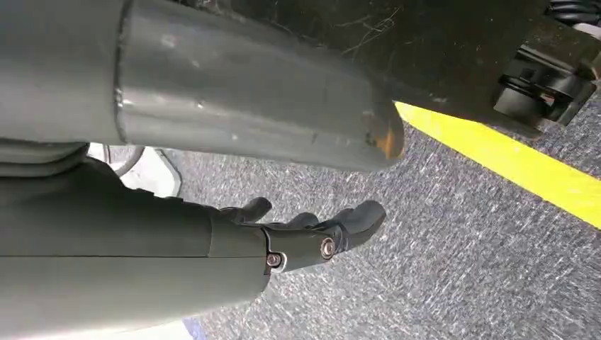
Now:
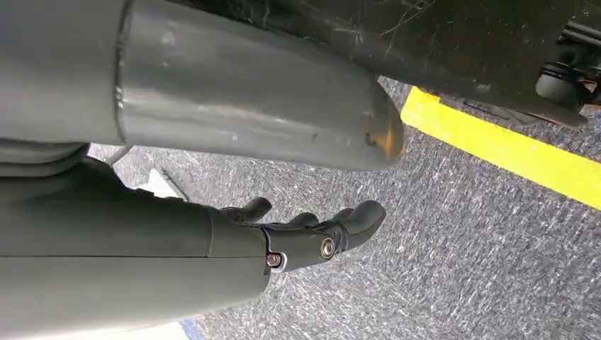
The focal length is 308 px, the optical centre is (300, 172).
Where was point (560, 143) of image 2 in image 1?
[541, 147]
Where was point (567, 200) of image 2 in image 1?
[542, 201]
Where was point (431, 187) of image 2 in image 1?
[417, 180]
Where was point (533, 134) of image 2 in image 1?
[517, 137]
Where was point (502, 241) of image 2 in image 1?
[479, 237]
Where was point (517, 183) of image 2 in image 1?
[498, 182]
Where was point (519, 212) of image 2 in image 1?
[497, 211]
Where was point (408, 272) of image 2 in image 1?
[389, 260]
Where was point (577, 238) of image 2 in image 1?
[548, 238]
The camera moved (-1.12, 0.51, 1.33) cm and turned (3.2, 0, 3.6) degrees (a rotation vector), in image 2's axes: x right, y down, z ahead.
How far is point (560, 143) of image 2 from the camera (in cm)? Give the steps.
In image 1: (541, 147)
Lens distortion: small
Corrected for the turn = (541, 147) rotated by (-3.2, 0, -3.6) degrees = (538, 149)
Disparity in x = 538 - 560 = -22 px
Pixels from centre = 538 - 300 = 238 px
Depth = (focal length * move right - pixels from centre * move ahead) / disparity = (308 * (-1.12) - 238 * 1.33) / (-22) = (-344.96 - 316.54) / (-22) = -661.5 / (-22) = 30.1 cm
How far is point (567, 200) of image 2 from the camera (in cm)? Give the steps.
In image 1: (542, 201)
Lens distortion: small
Corrected for the turn = (542, 201) rotated by (-3.2, 0, -3.6) degrees = (545, 203)
Disparity in x = 545 - 567 = -22 px
Pixels from centre = 545 - 300 = 245 px
Depth = (focal length * move right - pixels from centre * move ahead) / disparity = (308 * (-1.12) - 245 * 1.33) / (-22) = (-344.96 - 325.85) / (-22) = -670.81 / (-22) = 30.5 cm
